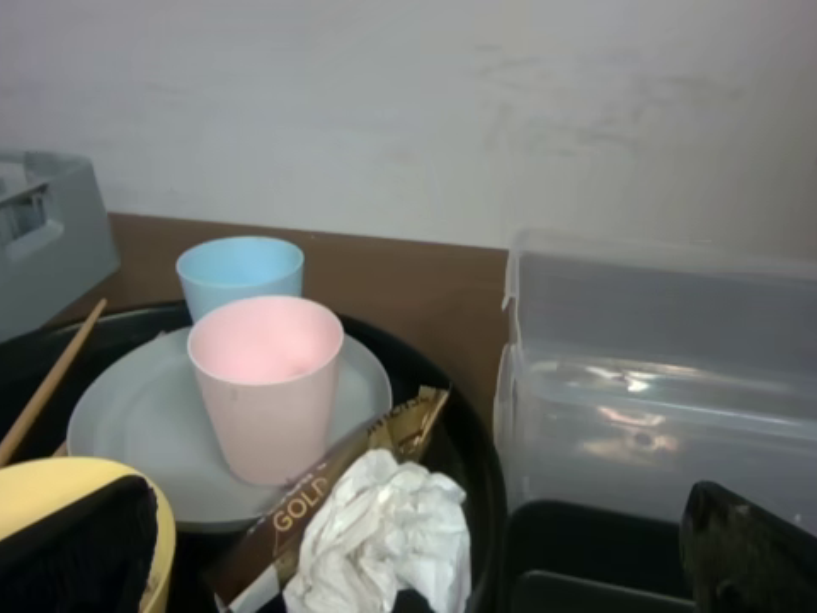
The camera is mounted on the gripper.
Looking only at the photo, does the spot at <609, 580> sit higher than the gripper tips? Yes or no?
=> no
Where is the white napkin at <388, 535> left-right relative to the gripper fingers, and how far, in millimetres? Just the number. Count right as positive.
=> -13
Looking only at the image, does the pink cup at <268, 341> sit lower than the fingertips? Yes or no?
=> no
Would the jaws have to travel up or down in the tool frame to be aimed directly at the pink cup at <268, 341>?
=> down
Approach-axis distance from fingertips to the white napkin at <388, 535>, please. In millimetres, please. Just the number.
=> 110
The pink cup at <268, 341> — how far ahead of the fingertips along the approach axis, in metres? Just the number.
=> 0.202
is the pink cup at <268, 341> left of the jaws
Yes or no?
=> yes
